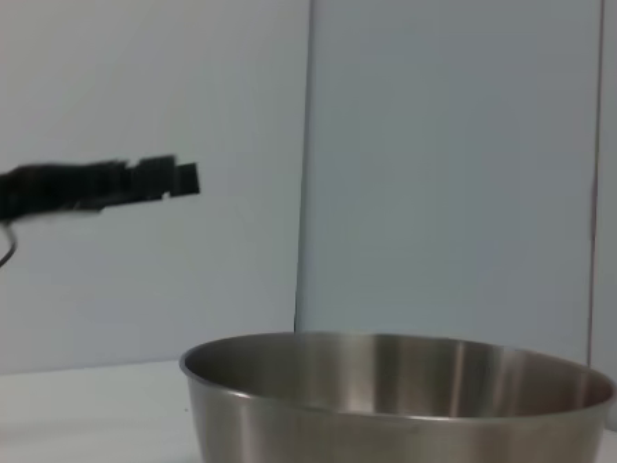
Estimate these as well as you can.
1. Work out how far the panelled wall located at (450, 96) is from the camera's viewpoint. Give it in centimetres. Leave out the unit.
85.8
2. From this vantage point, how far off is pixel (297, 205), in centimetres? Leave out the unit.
103.2
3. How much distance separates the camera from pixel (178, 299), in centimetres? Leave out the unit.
93.8
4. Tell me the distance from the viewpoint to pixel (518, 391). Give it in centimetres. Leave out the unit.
51.1
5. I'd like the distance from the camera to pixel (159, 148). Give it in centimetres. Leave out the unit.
90.6
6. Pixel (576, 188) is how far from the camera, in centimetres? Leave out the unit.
75.3
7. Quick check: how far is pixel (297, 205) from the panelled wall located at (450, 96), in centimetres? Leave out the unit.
25.8
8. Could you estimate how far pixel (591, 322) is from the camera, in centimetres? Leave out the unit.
75.0
